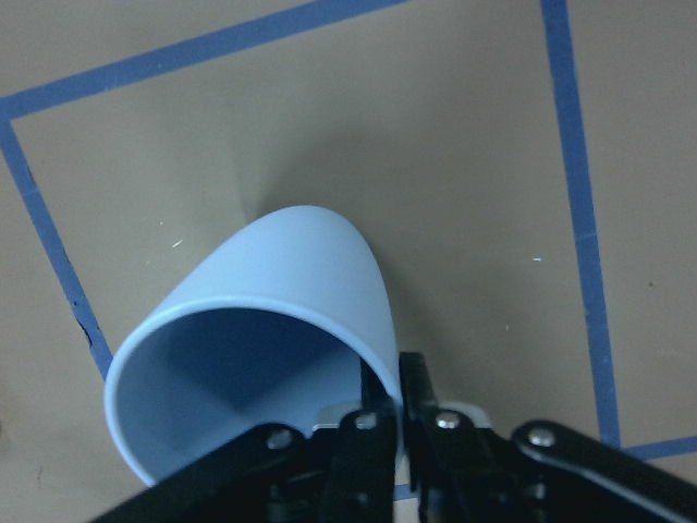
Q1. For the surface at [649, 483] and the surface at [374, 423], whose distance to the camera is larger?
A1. the surface at [374, 423]

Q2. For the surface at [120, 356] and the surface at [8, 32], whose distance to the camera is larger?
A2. the surface at [8, 32]

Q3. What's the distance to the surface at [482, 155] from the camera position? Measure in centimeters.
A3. 21.7 cm

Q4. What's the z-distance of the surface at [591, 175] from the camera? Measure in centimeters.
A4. 21.7 cm

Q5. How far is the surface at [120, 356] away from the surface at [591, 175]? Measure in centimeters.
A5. 19.2 cm

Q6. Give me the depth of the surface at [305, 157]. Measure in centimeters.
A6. 22.1 cm

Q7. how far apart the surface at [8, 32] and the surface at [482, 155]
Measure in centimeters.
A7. 20.6 cm

